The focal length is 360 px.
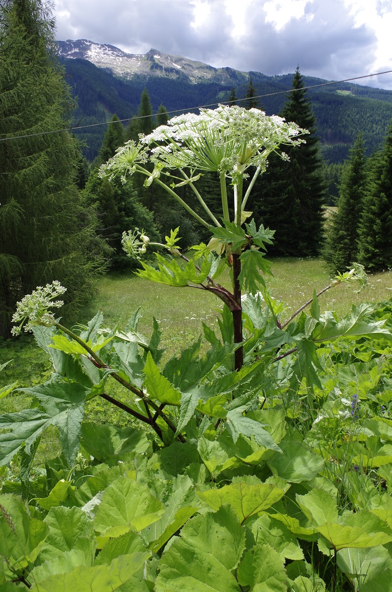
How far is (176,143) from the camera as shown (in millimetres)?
1620

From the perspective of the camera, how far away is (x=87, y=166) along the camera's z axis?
47.8 metres

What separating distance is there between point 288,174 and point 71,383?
32.6 m

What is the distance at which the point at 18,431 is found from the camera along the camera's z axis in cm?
104

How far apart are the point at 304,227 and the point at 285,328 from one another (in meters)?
31.6

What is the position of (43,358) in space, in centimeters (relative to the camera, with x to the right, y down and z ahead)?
(-373, 153, 892)

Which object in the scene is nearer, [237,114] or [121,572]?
[121,572]

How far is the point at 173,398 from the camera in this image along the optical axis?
45.1 inches

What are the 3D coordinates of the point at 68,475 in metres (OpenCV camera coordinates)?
(-0.39, 0.55, 1.11)

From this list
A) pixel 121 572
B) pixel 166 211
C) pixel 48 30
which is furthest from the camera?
pixel 166 211

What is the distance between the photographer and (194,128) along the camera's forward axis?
1.52 metres

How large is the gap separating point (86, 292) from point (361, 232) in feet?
59.1

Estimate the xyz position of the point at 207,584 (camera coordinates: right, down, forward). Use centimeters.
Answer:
(2, 55, 69)

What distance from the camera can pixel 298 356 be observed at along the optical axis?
4.72ft

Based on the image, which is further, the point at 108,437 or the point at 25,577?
the point at 108,437

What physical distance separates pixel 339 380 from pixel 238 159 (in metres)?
1.48

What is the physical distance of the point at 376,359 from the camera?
7.63 feet

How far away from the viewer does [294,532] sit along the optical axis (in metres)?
0.88

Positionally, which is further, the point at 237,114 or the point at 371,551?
the point at 237,114

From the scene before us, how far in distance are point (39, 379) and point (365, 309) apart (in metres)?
6.86

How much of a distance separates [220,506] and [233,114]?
1.32 metres

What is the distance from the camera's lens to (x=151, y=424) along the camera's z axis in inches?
51.8

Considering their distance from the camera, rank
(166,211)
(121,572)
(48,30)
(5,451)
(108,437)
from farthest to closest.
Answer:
(166,211)
(48,30)
(108,437)
(5,451)
(121,572)
